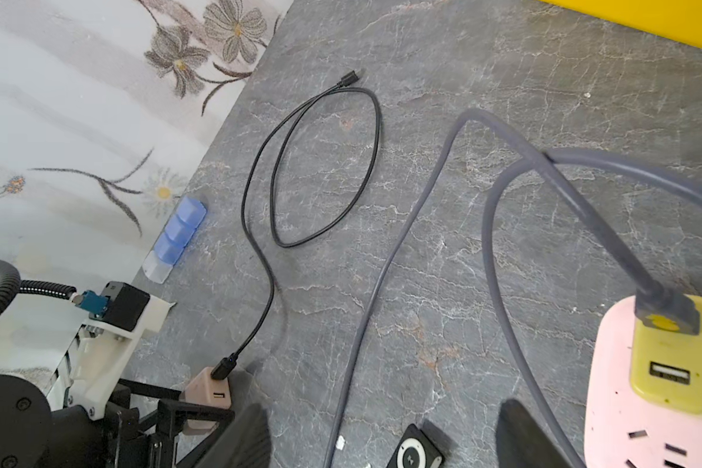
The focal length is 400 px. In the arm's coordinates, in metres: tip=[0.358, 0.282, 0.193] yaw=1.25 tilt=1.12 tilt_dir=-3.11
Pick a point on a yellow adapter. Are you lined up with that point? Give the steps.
Yellow adapter: at (674, 358)
Where the gripper would land if lowered straight down: (564, 451)
Offset right in the picture ≈ 0.063 m
Offset up in the picture ≈ 0.026 m
Picture right, in the arm's axes = (cos(yaw), sin(yaw)) = (cos(1.25), sin(1.25)) = (0.315, 0.949)
Picture up, in the arm's axes = (-sin(yaw), cos(yaw)) = (-0.949, 0.315)
Move = offset right × picture right + offset up × picture up = 0.063 × (0.315, 0.949) + 0.026 × (-0.949, 0.315) = (-0.005, 0.068) m
Target = tip + move = (0.358, 0.282) + (-0.005, 0.068) = (0.353, 0.350) m
Length of the move = √((-0.005)² + 0.068²) = 0.068 m
Lined up (within 0.02 m)? 0.068 ≥ 0.02, so no
